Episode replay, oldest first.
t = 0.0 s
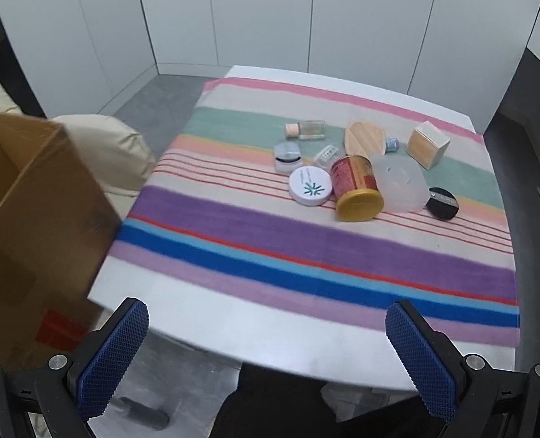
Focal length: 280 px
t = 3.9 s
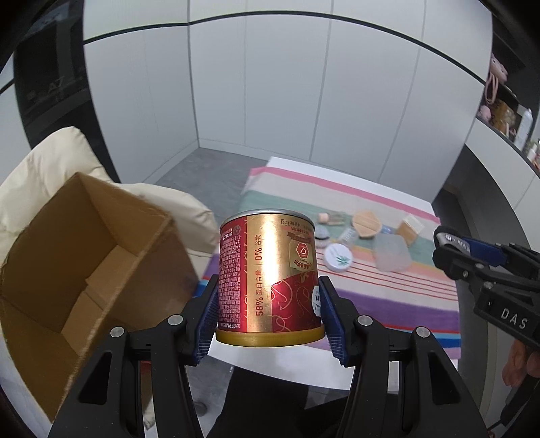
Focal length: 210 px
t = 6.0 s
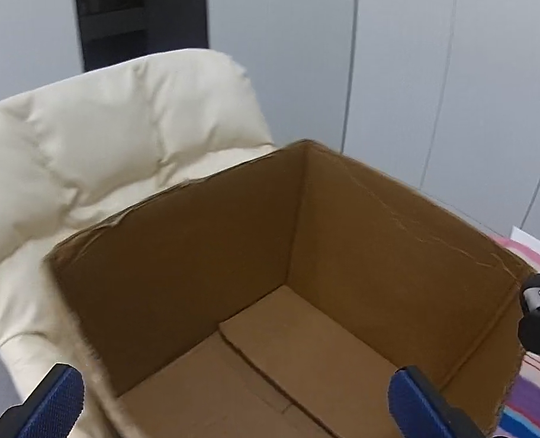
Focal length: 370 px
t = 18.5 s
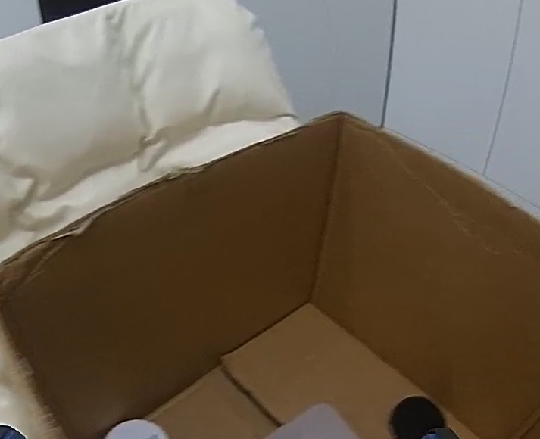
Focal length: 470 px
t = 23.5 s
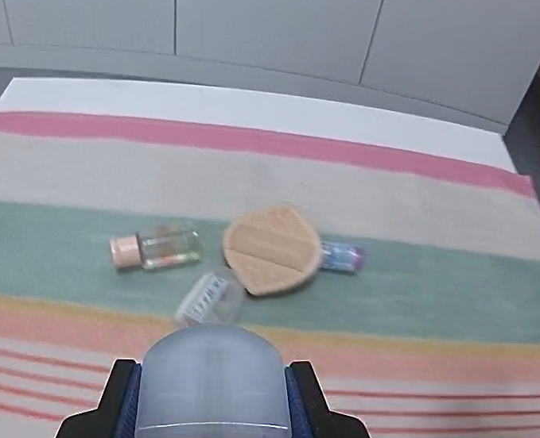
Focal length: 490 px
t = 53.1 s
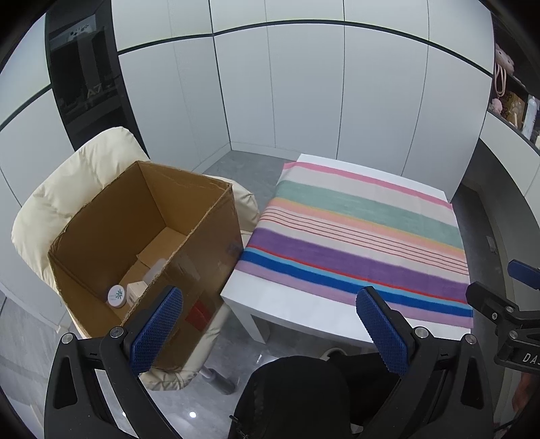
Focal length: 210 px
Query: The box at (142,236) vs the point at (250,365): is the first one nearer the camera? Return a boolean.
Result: true
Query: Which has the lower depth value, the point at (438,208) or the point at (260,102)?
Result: point at (438,208)
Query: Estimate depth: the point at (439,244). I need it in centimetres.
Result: 39.2
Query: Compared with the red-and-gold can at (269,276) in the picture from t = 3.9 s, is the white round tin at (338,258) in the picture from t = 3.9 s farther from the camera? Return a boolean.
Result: true
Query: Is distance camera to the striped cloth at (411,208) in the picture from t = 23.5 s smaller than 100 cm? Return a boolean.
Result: true
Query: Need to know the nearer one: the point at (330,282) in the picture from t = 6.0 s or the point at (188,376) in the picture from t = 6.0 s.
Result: point at (188,376) in the picture from t = 6.0 s
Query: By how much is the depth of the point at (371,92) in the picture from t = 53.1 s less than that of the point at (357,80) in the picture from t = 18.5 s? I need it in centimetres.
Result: 58.3
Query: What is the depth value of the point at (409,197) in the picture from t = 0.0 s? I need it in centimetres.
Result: 33.1
